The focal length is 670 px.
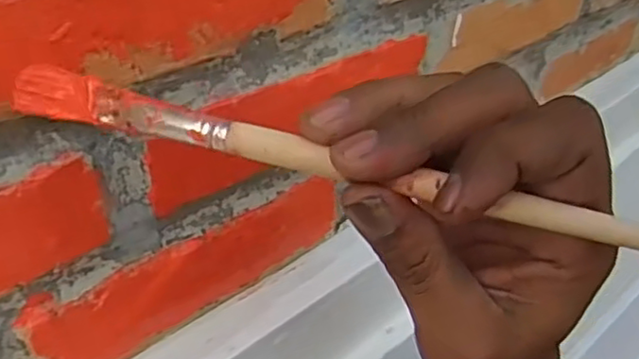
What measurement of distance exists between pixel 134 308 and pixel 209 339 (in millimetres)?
45

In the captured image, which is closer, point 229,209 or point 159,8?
point 159,8

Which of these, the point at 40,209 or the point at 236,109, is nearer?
the point at 40,209

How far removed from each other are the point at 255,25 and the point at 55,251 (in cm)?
11.9

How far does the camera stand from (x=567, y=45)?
18.68 inches

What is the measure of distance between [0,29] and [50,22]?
0.015 metres

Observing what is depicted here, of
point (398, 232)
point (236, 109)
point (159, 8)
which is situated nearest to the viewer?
point (398, 232)

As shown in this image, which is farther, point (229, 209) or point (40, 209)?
point (229, 209)

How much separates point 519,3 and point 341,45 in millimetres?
147

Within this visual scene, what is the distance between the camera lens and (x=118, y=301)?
0.291 metres

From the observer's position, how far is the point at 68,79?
227 millimetres

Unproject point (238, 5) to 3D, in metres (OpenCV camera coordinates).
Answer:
(-0.030, -0.068, 0.272)

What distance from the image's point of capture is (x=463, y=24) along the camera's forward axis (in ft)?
1.249

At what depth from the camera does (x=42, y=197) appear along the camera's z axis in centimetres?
25.0

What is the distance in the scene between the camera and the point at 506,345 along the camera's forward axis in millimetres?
212

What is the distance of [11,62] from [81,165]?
45 mm

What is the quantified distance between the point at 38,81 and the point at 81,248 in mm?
73

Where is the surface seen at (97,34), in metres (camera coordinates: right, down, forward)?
(-0.074, -0.049, 0.240)

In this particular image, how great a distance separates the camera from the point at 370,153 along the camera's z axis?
190 mm

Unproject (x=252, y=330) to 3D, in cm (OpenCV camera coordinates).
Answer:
(-3.1, 7.5, 33.3)

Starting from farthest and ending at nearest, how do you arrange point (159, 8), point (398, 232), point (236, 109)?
point (236, 109) > point (159, 8) > point (398, 232)

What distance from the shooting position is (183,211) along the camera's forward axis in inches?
11.97

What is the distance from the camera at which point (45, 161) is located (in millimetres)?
248
